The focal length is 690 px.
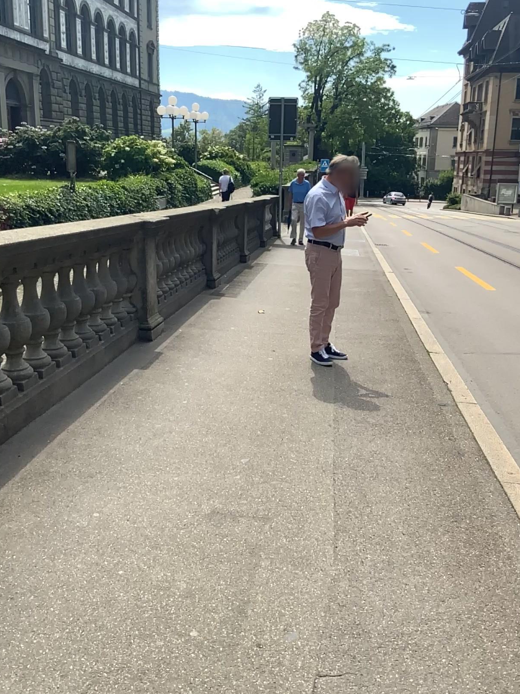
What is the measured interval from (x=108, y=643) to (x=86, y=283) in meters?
3.03

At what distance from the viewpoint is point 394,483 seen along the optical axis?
342 cm

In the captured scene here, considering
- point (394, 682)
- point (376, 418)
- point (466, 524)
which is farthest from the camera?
point (376, 418)

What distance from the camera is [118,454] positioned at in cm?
355

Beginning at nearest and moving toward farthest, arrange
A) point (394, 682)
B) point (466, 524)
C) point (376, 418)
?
point (394, 682), point (466, 524), point (376, 418)

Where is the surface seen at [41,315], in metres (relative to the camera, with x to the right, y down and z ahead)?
(-1.28, -0.18, 4.02)

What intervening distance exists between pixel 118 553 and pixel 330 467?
1305 mm

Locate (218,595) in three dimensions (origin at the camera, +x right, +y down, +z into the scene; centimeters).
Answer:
(-15, 88, 245)

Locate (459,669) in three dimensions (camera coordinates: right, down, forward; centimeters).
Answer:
(62, 99, 214)

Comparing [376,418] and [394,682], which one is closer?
[394,682]

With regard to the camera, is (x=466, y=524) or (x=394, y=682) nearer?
(x=394, y=682)

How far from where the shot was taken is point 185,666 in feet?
6.86

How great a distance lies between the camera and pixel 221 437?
3.87 meters

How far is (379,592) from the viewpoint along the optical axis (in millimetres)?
2522

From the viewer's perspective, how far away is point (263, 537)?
2.85 metres

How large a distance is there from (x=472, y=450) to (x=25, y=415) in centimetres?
251

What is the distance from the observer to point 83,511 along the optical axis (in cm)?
295

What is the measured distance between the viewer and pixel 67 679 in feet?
6.58

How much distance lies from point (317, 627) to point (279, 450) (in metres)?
1.49

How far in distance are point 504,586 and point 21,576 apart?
5.80 ft

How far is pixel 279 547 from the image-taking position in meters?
2.79

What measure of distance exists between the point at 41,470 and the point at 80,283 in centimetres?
171
